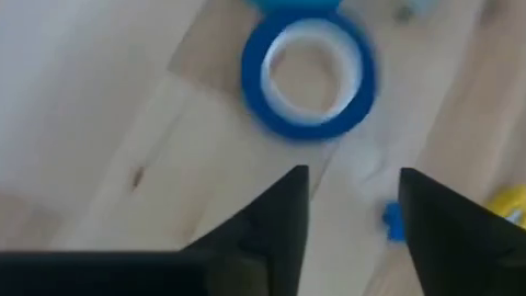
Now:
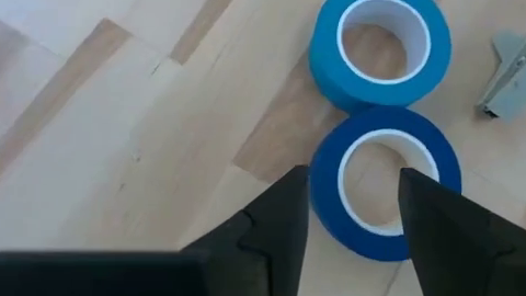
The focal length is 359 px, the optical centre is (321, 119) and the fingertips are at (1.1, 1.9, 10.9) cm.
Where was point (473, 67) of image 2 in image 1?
out of view
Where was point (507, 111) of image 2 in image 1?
[424, 8]
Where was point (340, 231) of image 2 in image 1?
[266, 119]
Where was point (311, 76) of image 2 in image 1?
out of view
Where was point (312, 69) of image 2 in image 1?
out of view
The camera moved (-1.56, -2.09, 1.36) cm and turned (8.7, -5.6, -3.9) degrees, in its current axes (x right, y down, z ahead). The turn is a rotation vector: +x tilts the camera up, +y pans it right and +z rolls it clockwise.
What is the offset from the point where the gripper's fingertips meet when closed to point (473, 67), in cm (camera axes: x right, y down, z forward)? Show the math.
Same point in image 1: out of view, so can't triangulate
Depth ≈ 18.9 cm
Right of the camera = (x − centre x) × depth ÷ focal length = (473 − 321) × 18.9 ÷ 359 = 8.0 cm
Down from the camera = (y − centre y) × depth ÷ focal length = (67 − 119) × 18.9 ÷ 359 = -2.7 cm
From the fingertips = (right, down, depth) − fingertips = (8.0, -2.7, 18.9) − (1.1, 1.9, 10.9) = (6.9, -4.6, 8.0) cm
Would the fingertips close on that exact spot? no
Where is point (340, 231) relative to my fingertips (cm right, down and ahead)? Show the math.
Same point in image 1: (266, 119)
Lens distortion: small
Corrected for the turn = (266, 119) rotated by (-8.7, 5.6, 3.9) degrees = (299, 171)
Disparity in y = 171 − 231 = -60 px
Pixels from centre = 171 − 119 = 52 px
Depth = (focal length × move down − pixels from centre × move ahead) ÷ disparity = (359 × (-2.09) − 52 × 1.36) ÷ (-60) = (-750.31 − 70.72) ÷ (-60) = -821.03 ÷ (-60) = 13.7 cm
Right of the camera = (x − centre x) × depth ÷ focal length = (340 − 321) × 13.7 ÷ 359 = 0.7 cm
Down from the camera = (y − centre y) × depth ÷ focal length = (231 − 119) × 13.7 ÷ 359 = 4.3 cm
From the fingertips = (right, down, depth) − fingertips = (0.7, 4.3, 13.7) − (1.1, 1.9, 10.9) = (-0.4, 2.4, 2.8) cm
Would the fingertips close on that exact spot? no
